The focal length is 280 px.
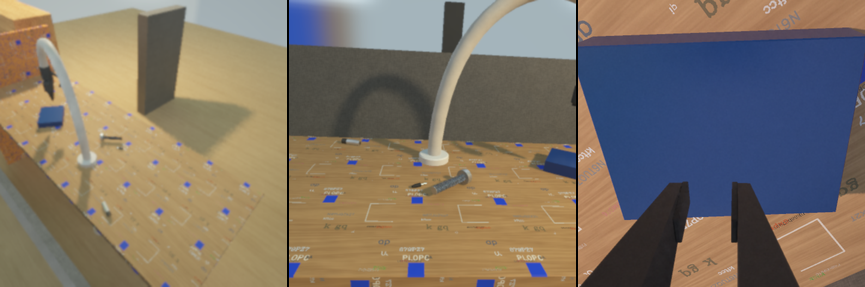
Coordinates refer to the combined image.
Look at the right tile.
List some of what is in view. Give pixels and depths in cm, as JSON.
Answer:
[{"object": "box", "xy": [724, 115], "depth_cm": 17.9}]

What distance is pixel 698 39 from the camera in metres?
0.17

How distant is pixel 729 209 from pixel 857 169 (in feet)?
0.38

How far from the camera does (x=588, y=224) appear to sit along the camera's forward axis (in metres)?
0.28

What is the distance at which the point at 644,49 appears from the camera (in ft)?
0.53

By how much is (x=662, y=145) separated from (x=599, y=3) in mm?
95

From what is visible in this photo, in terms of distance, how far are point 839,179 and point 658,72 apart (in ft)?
0.47

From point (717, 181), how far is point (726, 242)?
10.8 cm

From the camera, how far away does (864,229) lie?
273mm

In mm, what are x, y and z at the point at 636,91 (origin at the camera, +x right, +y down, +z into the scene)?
(-51, -31, 174)

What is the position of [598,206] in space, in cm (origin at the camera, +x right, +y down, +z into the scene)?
(-11.1, 5.7, 26.7)

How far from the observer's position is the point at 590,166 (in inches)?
9.62

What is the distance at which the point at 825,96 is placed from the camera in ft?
0.56

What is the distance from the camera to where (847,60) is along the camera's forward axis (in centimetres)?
15.9

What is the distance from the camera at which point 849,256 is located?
0.29 meters
